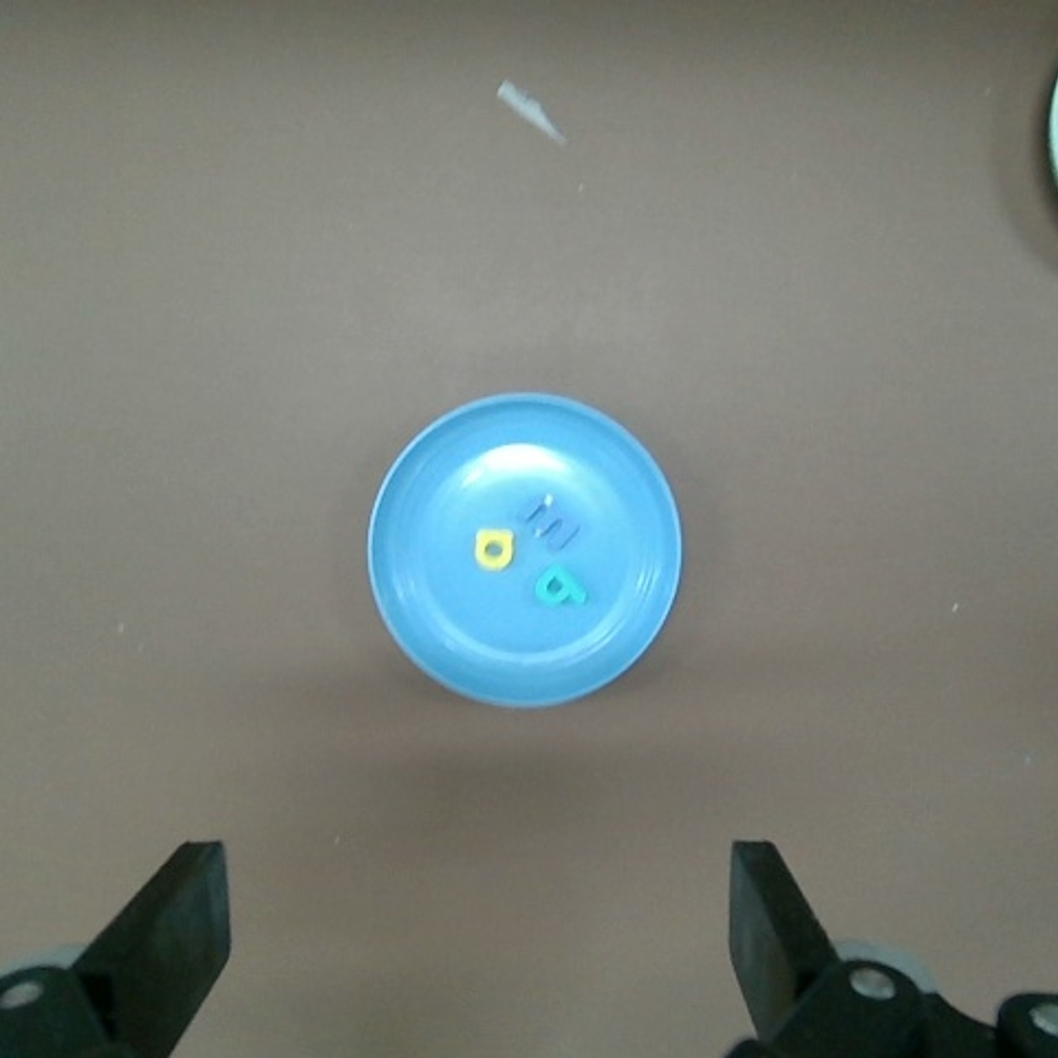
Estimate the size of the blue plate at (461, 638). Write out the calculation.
Physical size ~ 19.8 cm
Edges: (366, 549), (682, 549)
Size in pixels = 682 - 366 = 316 px
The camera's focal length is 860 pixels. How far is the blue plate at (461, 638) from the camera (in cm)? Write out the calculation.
Depth = focal length * physical size / size in pixels = 860 * 19.8 / 316 = 53.9 cm
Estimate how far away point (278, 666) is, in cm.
56.6
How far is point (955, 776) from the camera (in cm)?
57.7
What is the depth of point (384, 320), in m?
0.55
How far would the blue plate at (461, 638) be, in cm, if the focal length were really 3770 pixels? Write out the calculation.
Depth = focal length * physical size / size in pixels = 3770 * 19.8 / 316 = 236.2 cm
